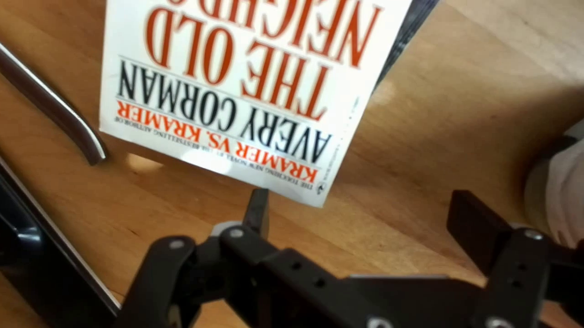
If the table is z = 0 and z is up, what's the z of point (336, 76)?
~0.049 m
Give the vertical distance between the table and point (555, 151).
~0.020 m
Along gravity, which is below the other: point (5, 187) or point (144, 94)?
Point (5, 187)
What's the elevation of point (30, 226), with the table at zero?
~0.019 m
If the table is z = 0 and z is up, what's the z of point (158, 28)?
~0.050 m
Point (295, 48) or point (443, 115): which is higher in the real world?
Point (295, 48)
